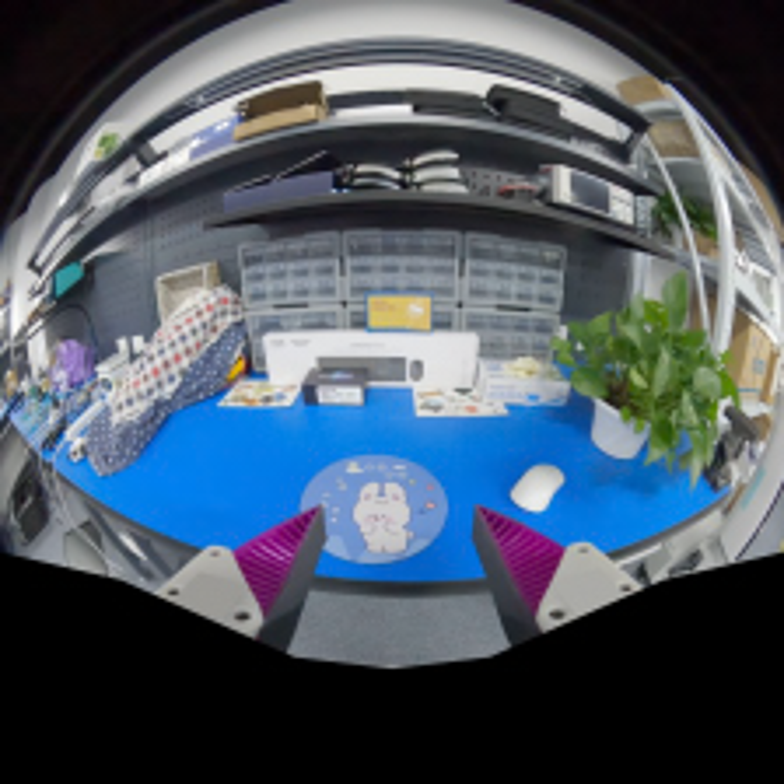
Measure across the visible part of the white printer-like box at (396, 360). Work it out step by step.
Real size ~ 52.8 cm
Endpoints: (267, 356), (477, 363)
Size in pixels = sqrt((477 - 267)**2 + (363 - 356)**2) = 210 px
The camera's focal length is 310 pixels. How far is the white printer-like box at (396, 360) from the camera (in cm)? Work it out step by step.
Depth = focal length * real size / size in pixels = 310 * 52.8 / 210 = 77.9 cm
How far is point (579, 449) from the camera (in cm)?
51.8
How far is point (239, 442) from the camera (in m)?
0.553
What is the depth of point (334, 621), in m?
0.847
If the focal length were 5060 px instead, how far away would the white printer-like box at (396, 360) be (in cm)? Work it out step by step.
Depth = focal length * real size / size in pixels = 5060 * 52.8 / 210 = 1272.2 cm
